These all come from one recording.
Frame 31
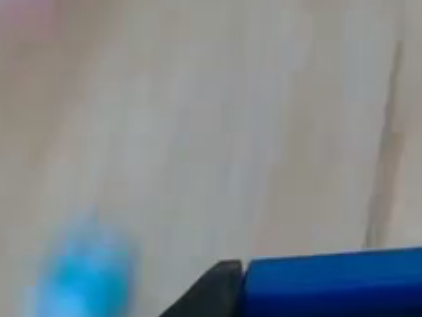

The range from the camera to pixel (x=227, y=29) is 309 mm.
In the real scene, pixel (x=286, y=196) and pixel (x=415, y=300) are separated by 183 mm, point to point.
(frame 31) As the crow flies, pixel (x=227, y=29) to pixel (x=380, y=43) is 82 mm.
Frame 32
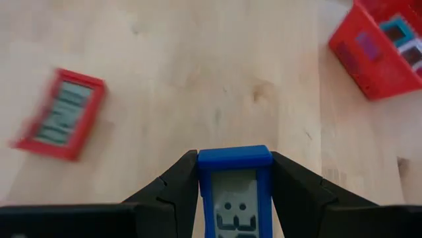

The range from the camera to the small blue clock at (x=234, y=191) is 92 mm.
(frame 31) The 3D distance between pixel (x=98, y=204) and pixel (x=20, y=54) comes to 78 mm.
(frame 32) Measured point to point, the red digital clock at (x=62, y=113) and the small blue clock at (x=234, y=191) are 130 mm apart.
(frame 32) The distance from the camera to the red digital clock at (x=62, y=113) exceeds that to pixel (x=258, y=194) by 54 mm.
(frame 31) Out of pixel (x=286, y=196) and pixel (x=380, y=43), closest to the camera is pixel (x=286, y=196).
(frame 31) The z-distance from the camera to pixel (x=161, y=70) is 291 mm.
